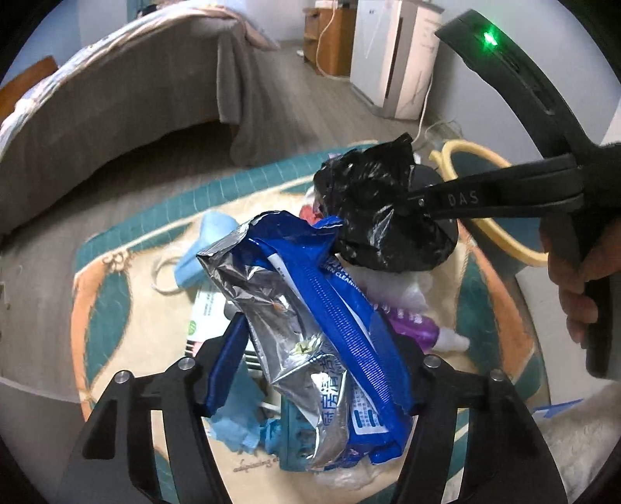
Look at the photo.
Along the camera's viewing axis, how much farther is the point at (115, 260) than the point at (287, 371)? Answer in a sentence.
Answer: Relative to the camera, the point at (115, 260) is deeper than the point at (287, 371) by 4.4 in.
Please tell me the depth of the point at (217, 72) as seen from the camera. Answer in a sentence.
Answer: The point at (217, 72) has a depth from the camera of 16.9 in.
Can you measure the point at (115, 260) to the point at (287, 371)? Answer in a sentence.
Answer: The distance separating the point at (115, 260) and the point at (287, 371) is roughly 10.3 in.
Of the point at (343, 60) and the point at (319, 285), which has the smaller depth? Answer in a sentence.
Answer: Measured from the camera, the closer of the point at (343, 60) and the point at (319, 285) is the point at (319, 285).
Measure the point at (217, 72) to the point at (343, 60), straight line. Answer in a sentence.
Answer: As the crow flies, the point at (217, 72) to the point at (343, 60) is 44.8 in.
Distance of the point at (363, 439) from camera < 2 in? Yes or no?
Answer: No
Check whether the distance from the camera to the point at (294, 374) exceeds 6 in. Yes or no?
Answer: No
